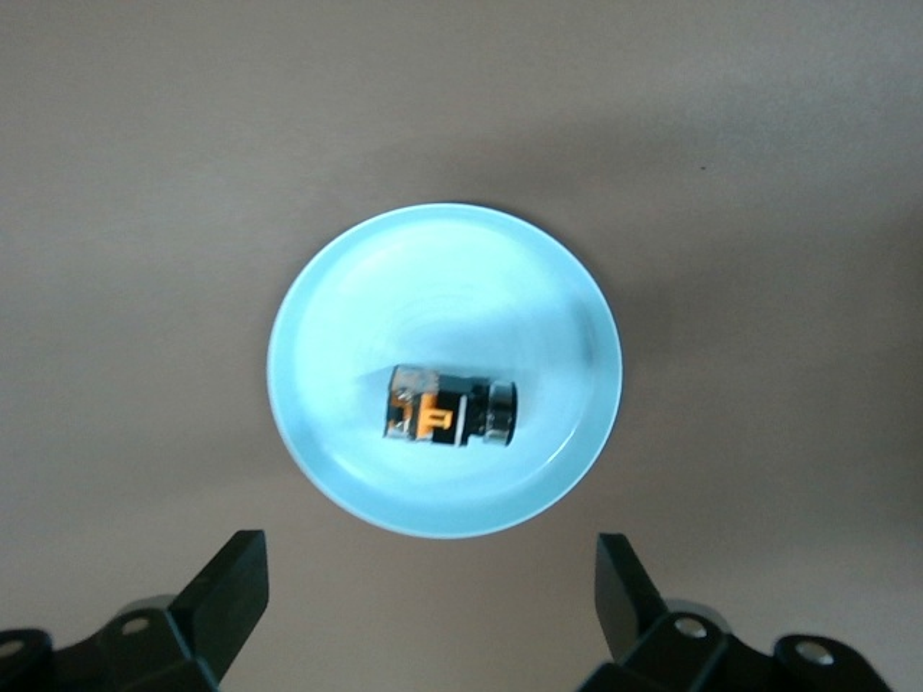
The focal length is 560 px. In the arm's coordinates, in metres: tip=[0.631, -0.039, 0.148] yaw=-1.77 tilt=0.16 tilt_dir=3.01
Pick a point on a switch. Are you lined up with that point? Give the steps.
Switch: at (449, 408)
Going straight down, the gripper lands at: (442, 418)
Error right in the picture ≈ 0.004 m
Error up in the picture ≈ 0.005 m
Picture right, in the arm's axes = (cos(yaw), sin(yaw)) = (cos(-1.77), sin(-1.77)) = (-0.198, -0.980)
Picture up, in the arm's axes = (-sin(yaw), cos(yaw)) = (0.980, -0.198)
Move = error right × picture right + error up × picture up = 0.004 × (-0.198, -0.980) + 0.005 × (0.980, -0.198) = (0.004, -0.005) m
New position = tip + move = (0.631, -0.039) + (0.004, -0.005) = (0.635, -0.044) m
Length of the move = √(0.004² + (-0.005)²) = 0.006 m
Lined up (within 0.02 m)? 0.006 < 0.02, so yes
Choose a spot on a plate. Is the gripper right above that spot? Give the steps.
Plate: at (434, 276)
Going straight down, the gripper lands at: (442, 418)
Error right in the picture ≈ -0.002 m
Error up in the picture ≈ 0.068 m
Picture right, in the arm's axes = (cos(yaw), sin(yaw)) = (cos(-1.77), sin(-1.77)) = (-0.198, -0.980)
Picture up, in the arm's axes = (-sin(yaw), cos(yaw)) = (0.980, -0.198)
Move = error right × picture right + error up × picture up = -0.002 × (-0.198, -0.980) + 0.068 × (0.980, -0.198) = (0.067, -0.012) m
New position = tip + move = (0.631, -0.039) + (0.067, -0.012) = (0.698, -0.051) m
Length of the move = √(0.067² + (-0.012)²) = 0.068 m
Lined up (within 0.02 m)? 0.068 ≥ 0.02, so no
